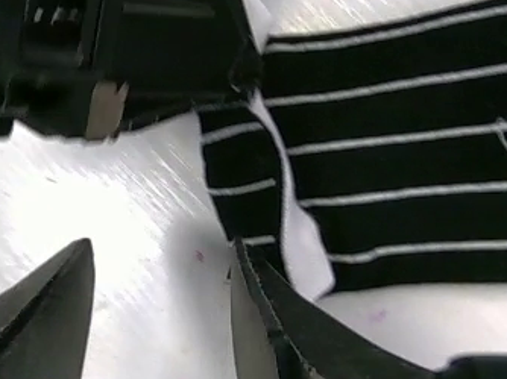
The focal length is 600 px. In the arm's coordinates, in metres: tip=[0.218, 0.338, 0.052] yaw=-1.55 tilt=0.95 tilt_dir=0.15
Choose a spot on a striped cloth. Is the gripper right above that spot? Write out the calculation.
Striped cloth: pixel (450, 144)
Where the gripper would land: (190, 248)
Gap right in the image: about 0.080 m
Gap up in the image: about 0.031 m
Image right, in the arm's axes = (cos(yaw), sin(yaw)) = (cos(-1.55), sin(-1.55)) = (0.021, -1.000)
Image up, in the arm's axes = (-sin(yaw), cos(yaw)) = (1.000, 0.021)
Move = gap right * image right + gap up * image up = 0.080 * (0.021, -1.000) + 0.031 * (1.000, 0.021) = (0.033, -0.079) m
Goal = tip + move = (0.218, 0.338) + (0.033, -0.079) = (0.251, 0.259) m
Distance to move = sqrt(0.033^2 + (-0.079)^2) = 0.086 m
Lined up (within 0.02 m)? 0.086 >= 0.02, so no
